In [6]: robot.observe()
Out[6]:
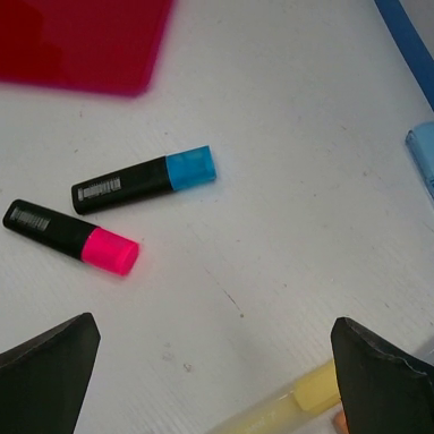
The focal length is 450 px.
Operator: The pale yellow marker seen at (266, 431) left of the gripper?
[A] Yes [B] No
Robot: B
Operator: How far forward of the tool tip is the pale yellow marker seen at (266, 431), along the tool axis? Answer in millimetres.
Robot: 13mm
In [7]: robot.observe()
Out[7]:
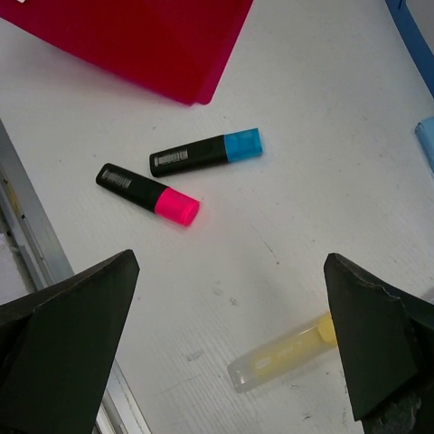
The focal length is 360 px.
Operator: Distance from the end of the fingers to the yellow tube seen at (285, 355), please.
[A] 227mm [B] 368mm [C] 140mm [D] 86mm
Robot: C
